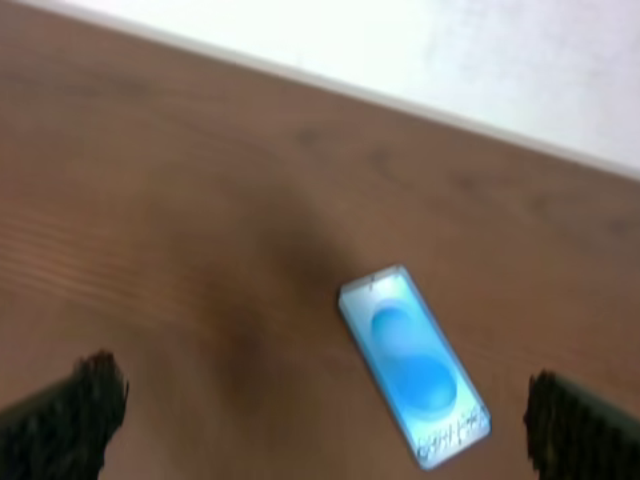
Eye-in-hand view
Q: Estimate the distance from the camera to the surface at <207, 354>. Use centimetres.
A: About 34.5 cm.
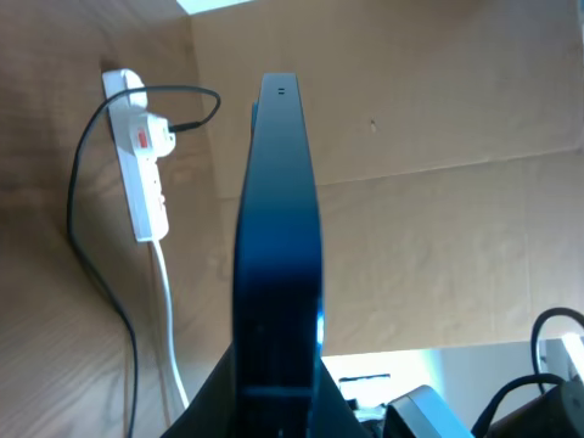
Q: Estimate the distance from the camera to the surface at <540, 114>. Use centimetres.
A: About 80.0 cm.
